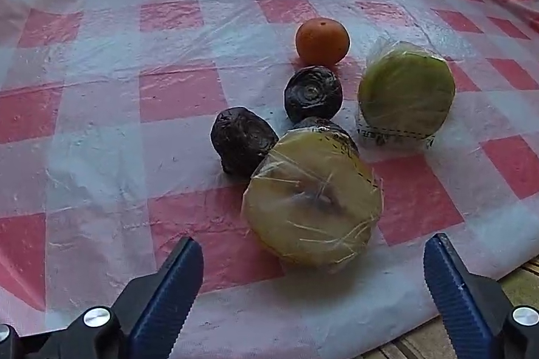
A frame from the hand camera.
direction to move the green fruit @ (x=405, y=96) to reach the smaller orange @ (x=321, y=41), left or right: left
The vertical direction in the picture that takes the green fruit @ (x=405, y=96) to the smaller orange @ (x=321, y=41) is up.
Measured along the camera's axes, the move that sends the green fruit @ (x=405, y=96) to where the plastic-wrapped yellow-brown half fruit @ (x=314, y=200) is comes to 5 centimeters to the left, 5 centimeters down and 6 centimeters back.
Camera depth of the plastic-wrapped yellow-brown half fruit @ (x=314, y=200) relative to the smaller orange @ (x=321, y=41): closer.
